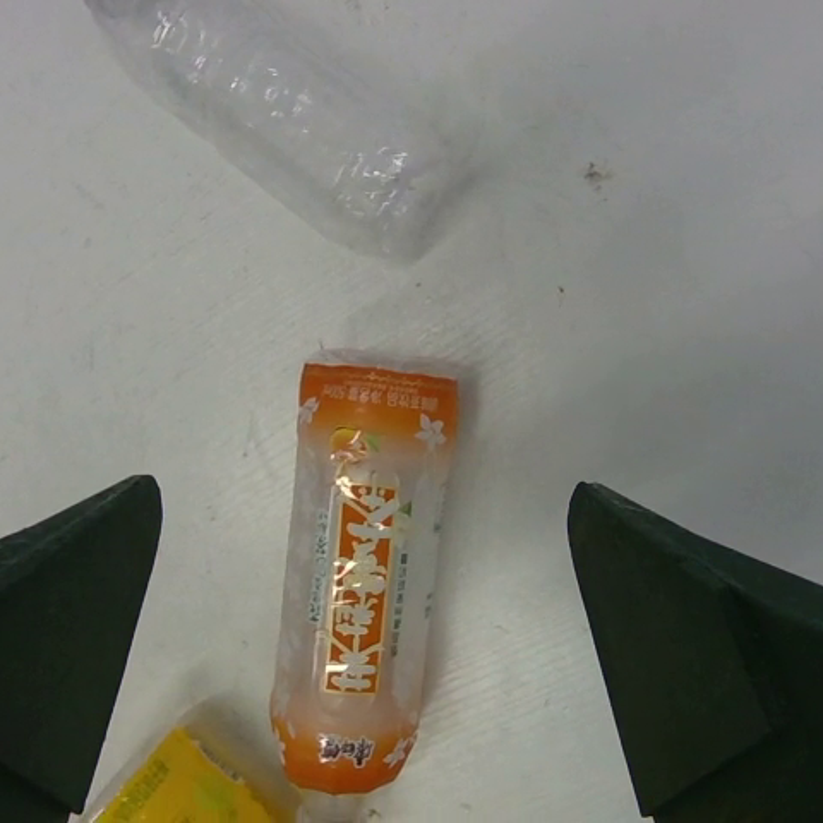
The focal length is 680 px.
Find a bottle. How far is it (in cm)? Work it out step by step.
Position in the image: (321, 138)
Edge pixels: (229, 160), (314, 50)
Size in the image = √((314 - 229)² + (160 - 50)²) = 139 px
True size ≈ 6.6 cm
Depth = focal length · true size / size in the image = 680 · 6.6 / 139 = 32.3 cm
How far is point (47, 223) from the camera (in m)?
0.36
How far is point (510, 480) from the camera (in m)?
0.30
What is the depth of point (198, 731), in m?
0.34
